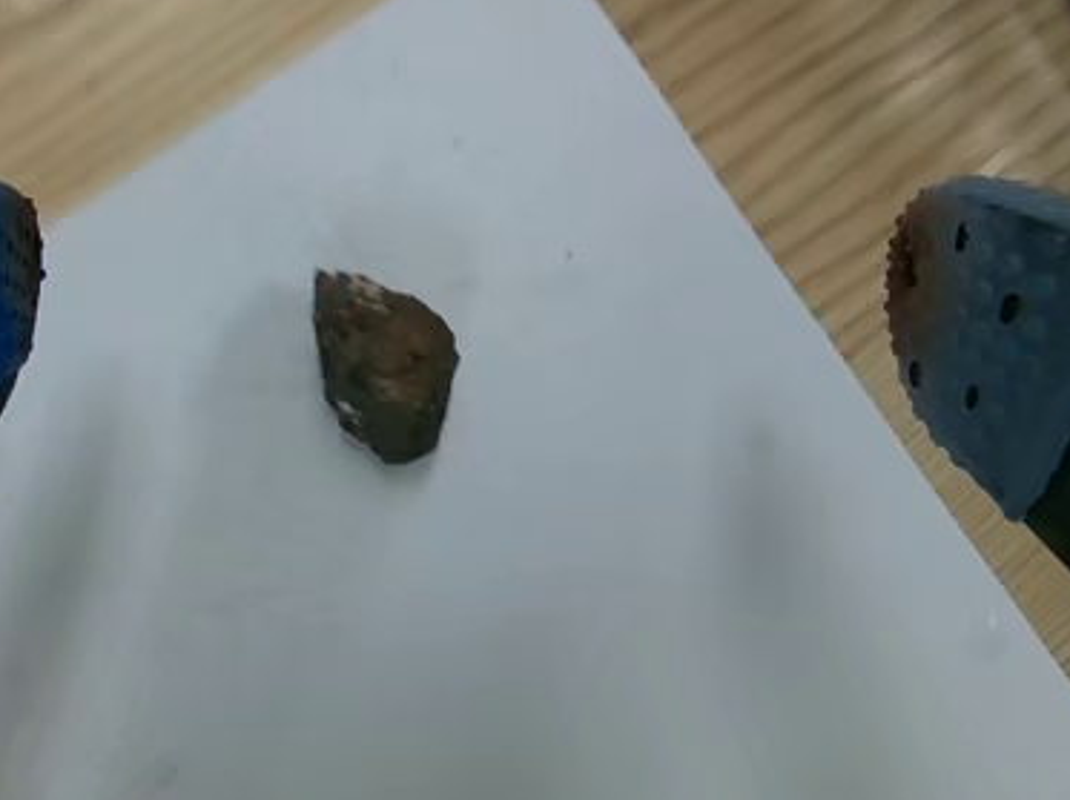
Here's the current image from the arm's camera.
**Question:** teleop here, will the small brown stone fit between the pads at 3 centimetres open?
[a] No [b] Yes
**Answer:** b

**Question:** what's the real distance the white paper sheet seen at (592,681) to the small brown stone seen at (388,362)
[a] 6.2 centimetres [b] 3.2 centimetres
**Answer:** a

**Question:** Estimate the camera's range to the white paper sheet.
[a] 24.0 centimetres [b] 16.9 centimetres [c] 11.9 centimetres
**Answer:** b

